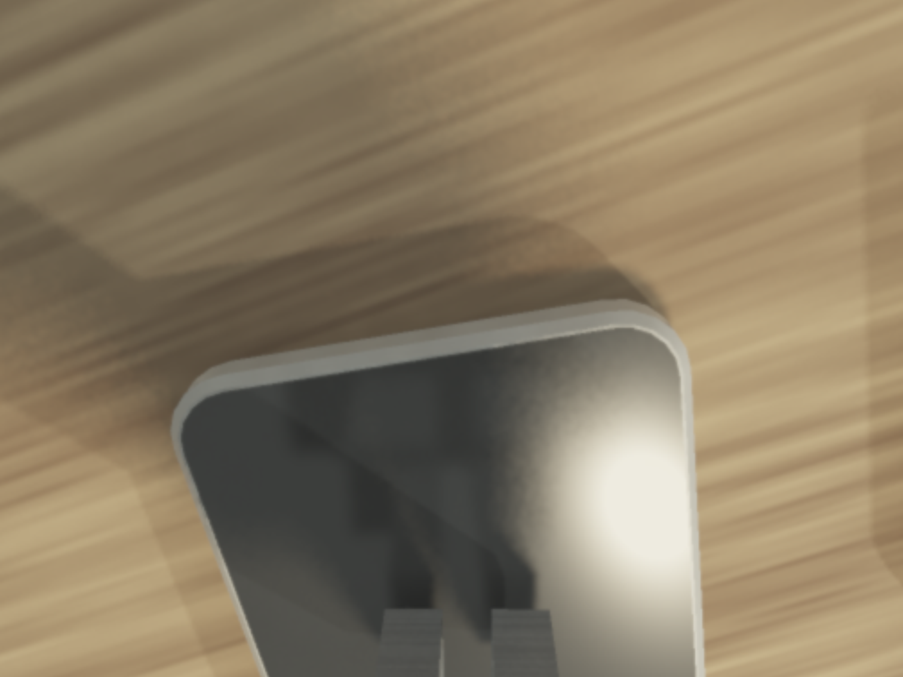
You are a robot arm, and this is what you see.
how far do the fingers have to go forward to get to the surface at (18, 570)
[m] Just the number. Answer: 0.009
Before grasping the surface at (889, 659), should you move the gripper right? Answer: yes
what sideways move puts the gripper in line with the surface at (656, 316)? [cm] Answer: right: 2.7
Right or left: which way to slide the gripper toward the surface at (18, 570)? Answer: left
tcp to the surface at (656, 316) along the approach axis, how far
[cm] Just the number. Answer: 0.7
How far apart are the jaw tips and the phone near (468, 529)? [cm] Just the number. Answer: 2.0
